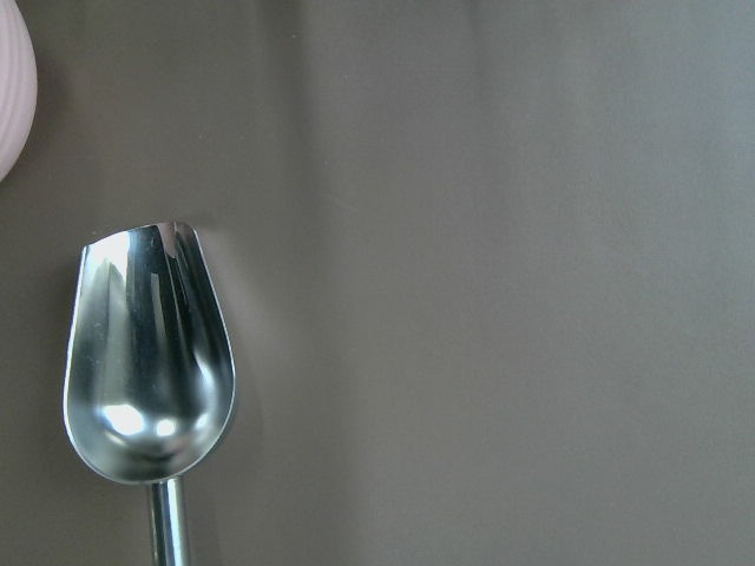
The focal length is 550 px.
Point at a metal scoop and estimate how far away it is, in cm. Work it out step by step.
Location: (150, 380)
Endpoints: (64, 394), (234, 394)
Span in the image = 234 - 64 = 170 px
Real span ≈ 9.6 cm
Distance = focal length × real span / span in the image = 550 × 9.6 / 170 = 31.1 cm
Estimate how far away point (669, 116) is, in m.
0.321
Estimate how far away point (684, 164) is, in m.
0.321
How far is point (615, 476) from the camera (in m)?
0.320
